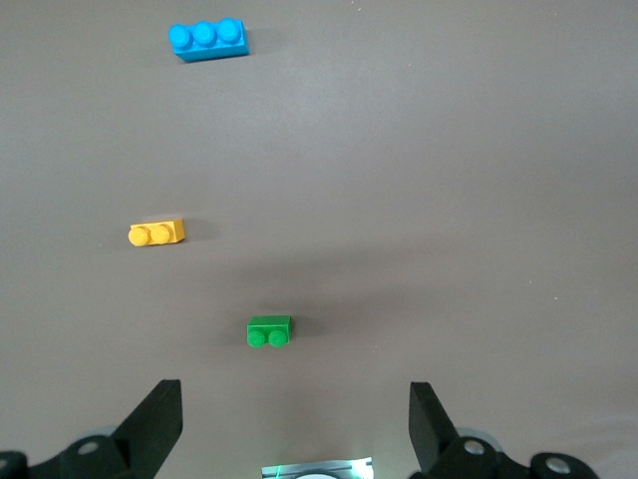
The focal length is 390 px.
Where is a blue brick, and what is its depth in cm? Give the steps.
Position in the image: (206, 40)
Edges: (171, 44), (245, 35)
Size in pixels = √((245 - 171)² + (44 - 35)²) = 75 px
True size ≈ 9.5 cm
Depth = focal length × true size / size in pixels = 390 × 9.5 / 75 = 49.4 cm
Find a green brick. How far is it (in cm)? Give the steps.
Position in the image: (271, 329)
Edges: (247, 331), (290, 331)
Size in pixels = 290 - 247 = 43 px
True size ≈ 6.3 cm
Depth = focal length × true size / size in pixels = 390 × 6.3 / 43 = 57.1 cm
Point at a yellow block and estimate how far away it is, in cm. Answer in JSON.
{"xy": [162, 232], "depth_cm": 53.6}
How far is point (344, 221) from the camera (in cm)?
59.0
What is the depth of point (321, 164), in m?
0.573
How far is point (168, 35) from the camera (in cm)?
49.1
